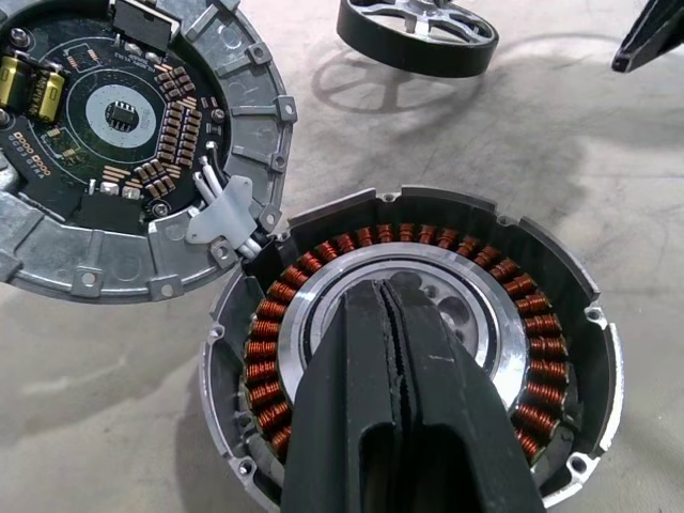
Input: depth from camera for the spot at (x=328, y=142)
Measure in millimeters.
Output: 198 millimetres
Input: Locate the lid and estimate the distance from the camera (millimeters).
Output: (x=118, y=138), 105 millimetres
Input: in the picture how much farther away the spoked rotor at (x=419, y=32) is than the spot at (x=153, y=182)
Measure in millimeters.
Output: 87 millimetres
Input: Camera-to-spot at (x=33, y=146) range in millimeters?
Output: 95 millimetres
